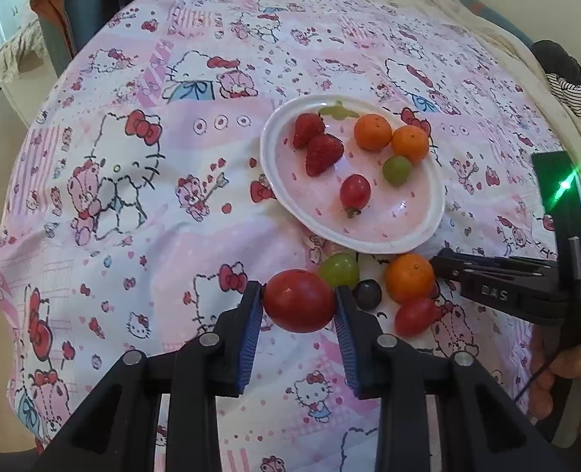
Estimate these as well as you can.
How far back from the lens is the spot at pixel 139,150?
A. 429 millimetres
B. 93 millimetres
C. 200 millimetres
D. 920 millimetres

C.

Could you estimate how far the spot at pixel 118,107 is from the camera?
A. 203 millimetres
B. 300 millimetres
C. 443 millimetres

A.

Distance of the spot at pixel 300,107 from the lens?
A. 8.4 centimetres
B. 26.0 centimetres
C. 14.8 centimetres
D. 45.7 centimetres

B.

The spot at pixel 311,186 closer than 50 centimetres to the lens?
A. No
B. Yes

B.

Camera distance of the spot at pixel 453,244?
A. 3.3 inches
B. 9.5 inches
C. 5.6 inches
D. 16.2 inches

B.

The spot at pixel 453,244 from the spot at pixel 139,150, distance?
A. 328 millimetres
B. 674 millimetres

A.

